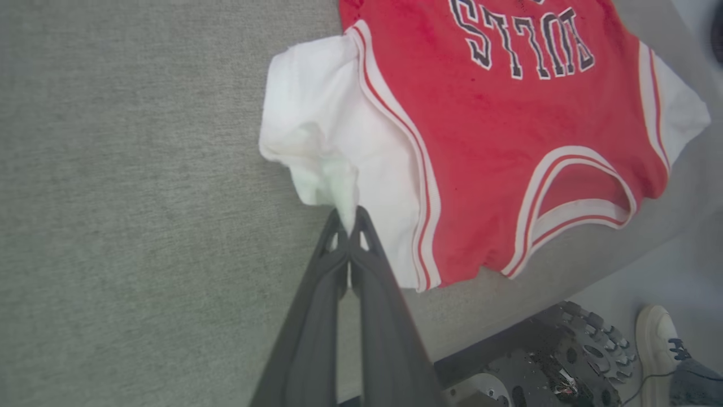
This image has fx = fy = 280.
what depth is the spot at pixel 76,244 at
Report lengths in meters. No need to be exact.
approx. 0.12 meters
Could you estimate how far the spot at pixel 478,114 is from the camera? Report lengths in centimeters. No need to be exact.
approx. 20 centimeters
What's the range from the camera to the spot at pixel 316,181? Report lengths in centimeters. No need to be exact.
approx. 12 centimeters
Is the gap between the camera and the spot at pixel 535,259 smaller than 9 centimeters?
no
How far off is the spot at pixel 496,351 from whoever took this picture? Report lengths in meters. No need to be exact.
approx. 0.32 meters
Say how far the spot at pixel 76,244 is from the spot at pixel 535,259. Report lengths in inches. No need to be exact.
approx. 11 inches
